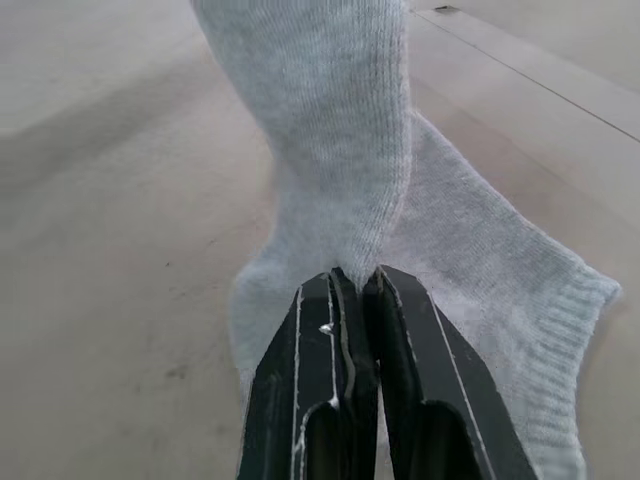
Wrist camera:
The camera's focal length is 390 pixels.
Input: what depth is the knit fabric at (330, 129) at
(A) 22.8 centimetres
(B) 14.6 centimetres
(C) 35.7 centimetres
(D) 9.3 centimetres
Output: D
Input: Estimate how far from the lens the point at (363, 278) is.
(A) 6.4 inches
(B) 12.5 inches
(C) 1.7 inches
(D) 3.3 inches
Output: D
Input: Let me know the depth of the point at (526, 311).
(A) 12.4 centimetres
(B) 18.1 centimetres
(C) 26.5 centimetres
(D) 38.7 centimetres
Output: A
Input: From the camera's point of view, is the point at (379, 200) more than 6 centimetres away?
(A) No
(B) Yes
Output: B
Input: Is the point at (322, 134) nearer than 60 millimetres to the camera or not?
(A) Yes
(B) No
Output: B
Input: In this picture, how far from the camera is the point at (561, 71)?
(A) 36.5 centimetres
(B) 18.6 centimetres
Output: B
